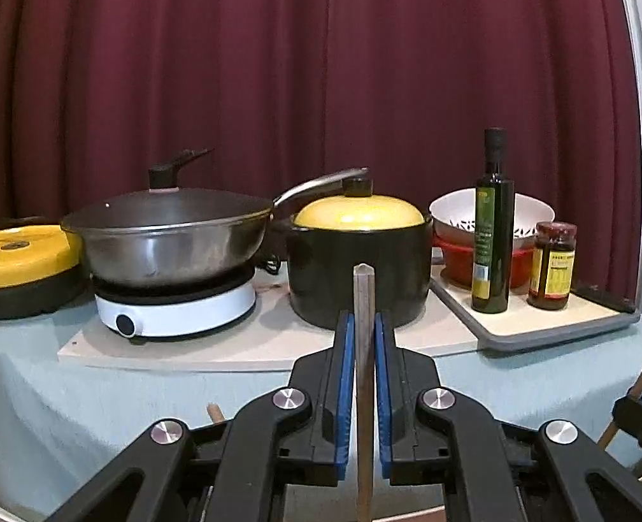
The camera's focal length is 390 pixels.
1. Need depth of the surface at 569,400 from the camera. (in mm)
About 387 millimetres
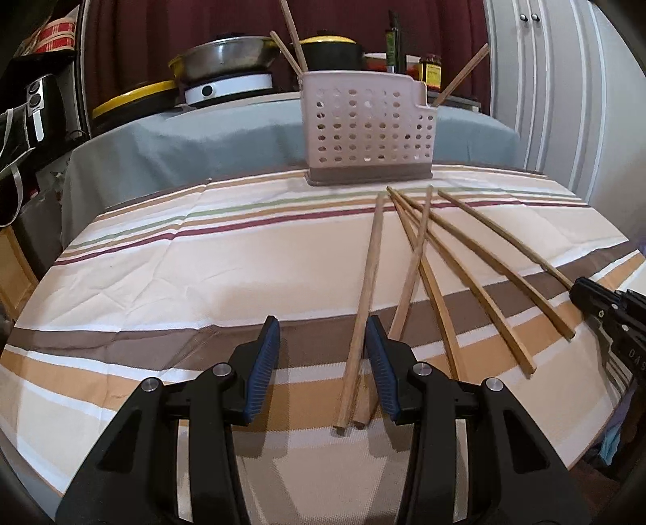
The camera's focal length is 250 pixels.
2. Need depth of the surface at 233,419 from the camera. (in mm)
About 60 millimetres
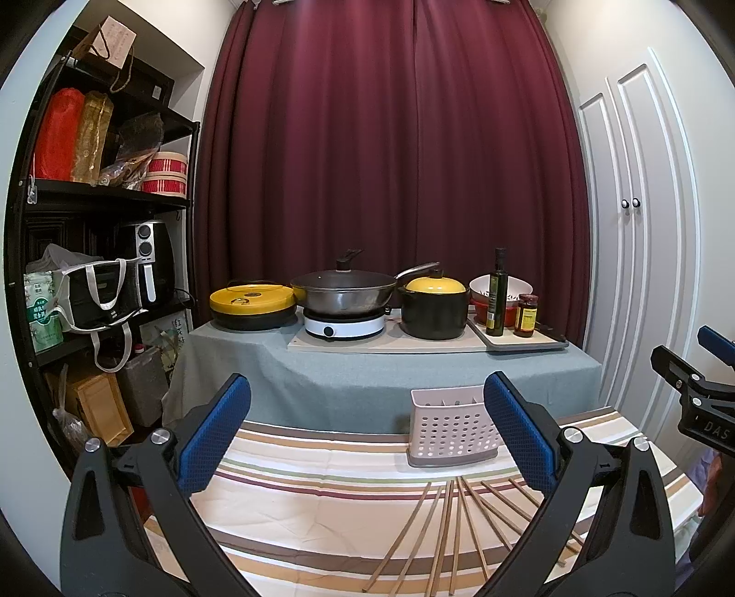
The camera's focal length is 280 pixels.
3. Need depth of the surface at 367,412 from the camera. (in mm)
About 687 millimetres
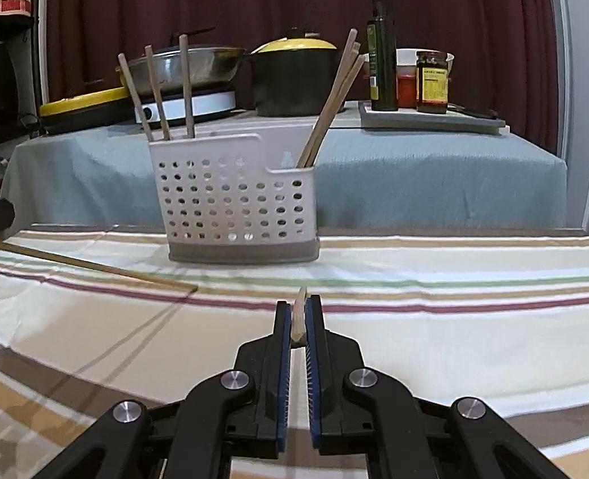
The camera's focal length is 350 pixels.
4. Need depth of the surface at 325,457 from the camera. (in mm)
About 171 millimetres
